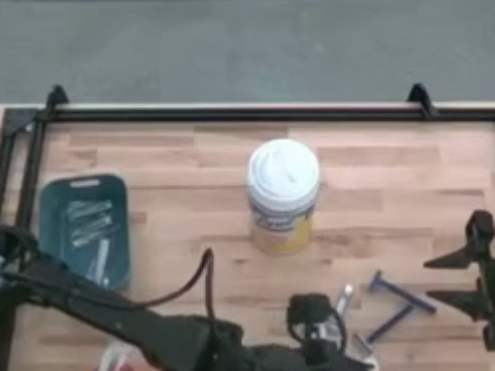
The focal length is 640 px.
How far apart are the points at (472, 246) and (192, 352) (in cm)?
41.6
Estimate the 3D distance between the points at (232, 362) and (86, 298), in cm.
17.1
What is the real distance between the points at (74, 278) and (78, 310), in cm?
3.4
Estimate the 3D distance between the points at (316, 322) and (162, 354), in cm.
19.1
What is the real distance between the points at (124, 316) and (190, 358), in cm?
8.8
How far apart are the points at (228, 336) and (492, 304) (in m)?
0.372
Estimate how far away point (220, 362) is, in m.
0.702
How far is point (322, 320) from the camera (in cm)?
77.6
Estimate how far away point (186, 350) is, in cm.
71.5
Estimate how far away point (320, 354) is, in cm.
71.1
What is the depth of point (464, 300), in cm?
85.2
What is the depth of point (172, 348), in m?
0.710
